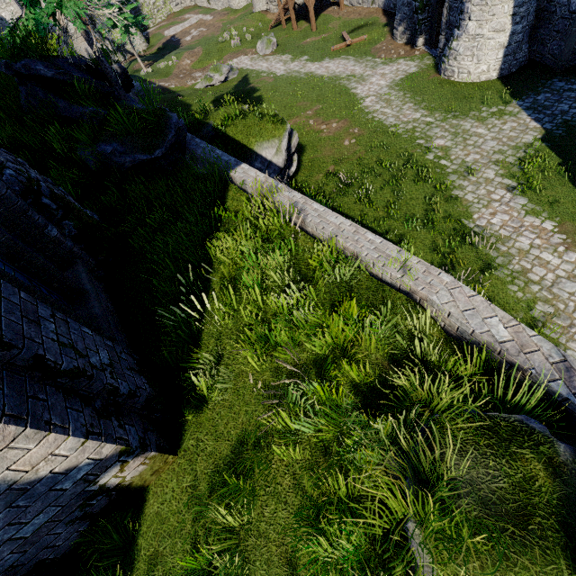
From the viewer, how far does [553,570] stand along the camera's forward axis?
2104 mm

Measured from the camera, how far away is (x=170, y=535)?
3348 millimetres

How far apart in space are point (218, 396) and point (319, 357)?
1.58 m

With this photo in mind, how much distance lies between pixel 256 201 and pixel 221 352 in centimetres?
394

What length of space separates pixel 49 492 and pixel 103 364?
48.0 inches

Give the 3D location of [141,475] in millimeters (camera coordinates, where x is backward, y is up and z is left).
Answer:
(-3453, -2250, 1754)

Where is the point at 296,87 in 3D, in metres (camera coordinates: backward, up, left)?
(-22.23, 15.46, -0.66)

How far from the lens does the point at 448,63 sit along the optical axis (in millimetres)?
16641

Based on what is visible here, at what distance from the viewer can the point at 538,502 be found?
7.88ft

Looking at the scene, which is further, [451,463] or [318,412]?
[318,412]

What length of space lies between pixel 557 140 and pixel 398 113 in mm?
7613

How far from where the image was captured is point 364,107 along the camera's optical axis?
17.8 meters

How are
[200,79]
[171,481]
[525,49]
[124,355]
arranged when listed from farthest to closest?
[200,79]
[525,49]
[124,355]
[171,481]

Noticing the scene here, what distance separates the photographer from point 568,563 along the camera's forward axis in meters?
2.11

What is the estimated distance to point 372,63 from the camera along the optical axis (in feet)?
69.4

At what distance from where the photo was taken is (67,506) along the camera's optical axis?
2.92 metres

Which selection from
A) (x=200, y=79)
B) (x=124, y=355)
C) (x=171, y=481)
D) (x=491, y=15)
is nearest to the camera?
(x=171, y=481)

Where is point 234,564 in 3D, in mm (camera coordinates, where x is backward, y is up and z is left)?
(-2975, -2858, 553)

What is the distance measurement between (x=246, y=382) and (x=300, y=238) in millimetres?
3052

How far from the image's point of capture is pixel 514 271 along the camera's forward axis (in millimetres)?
9234

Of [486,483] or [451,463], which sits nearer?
[486,483]

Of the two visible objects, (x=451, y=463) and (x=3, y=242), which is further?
(x=3, y=242)

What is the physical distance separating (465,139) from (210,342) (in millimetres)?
15373
